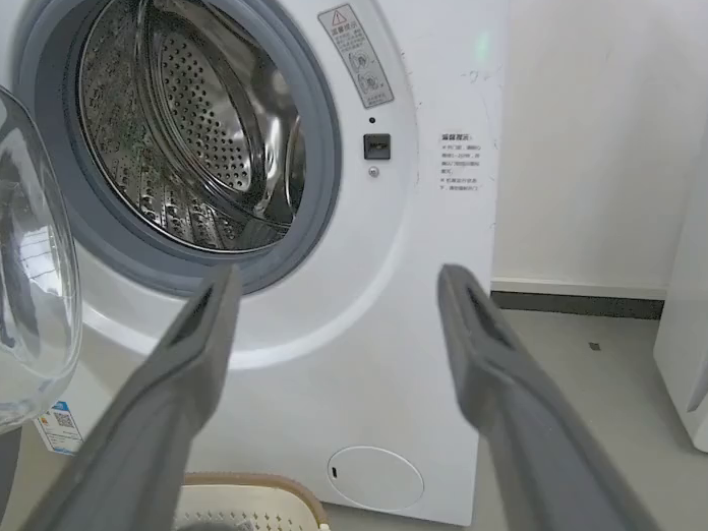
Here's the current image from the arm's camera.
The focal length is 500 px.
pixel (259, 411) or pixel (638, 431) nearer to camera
Pixel (259, 411).

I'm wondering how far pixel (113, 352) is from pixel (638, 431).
Approx. 726 millimetres.

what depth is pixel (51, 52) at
Approx. 447 millimetres.

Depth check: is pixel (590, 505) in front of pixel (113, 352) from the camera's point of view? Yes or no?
Yes.

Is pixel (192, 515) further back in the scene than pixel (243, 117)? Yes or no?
No.

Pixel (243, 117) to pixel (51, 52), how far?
Approx. 390 millimetres.

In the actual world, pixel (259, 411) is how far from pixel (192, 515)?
Approx. 128 millimetres.

